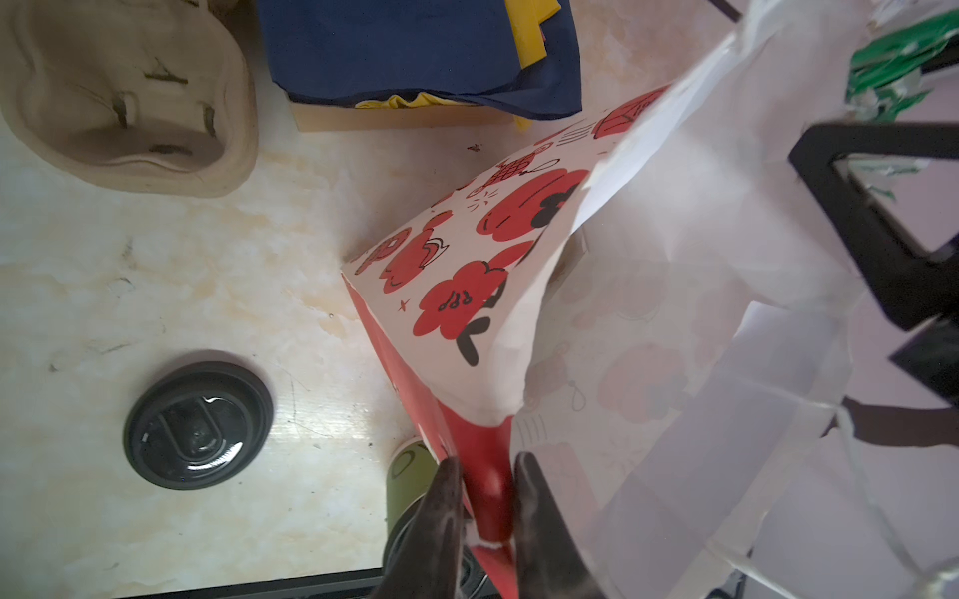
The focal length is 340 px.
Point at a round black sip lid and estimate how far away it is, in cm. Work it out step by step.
Pixel: (201, 419)
Edges: (163, 378), (234, 474)
Apparent size = √((234 - 163)² + (474 - 378)²) = 119 px
True size ≈ 8.6 cm
Distance = focal length × true size / apparent size = 340 × 8.6 / 119 = 24.6 cm
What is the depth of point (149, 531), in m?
0.266
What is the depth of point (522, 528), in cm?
6.7
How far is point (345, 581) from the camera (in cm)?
32.8
